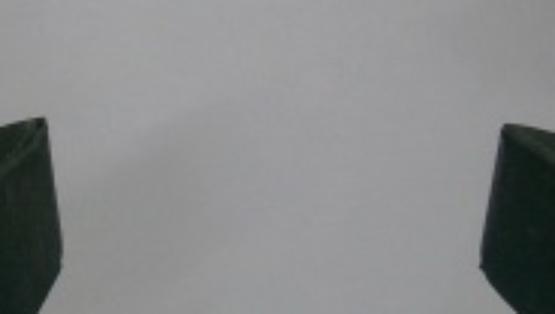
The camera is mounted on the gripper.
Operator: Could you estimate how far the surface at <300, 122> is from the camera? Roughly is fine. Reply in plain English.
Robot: Looks like 9 inches.
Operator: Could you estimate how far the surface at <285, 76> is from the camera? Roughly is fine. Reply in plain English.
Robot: Looks like 10 inches.
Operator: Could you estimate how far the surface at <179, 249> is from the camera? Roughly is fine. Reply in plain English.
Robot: Looks like 8 inches.
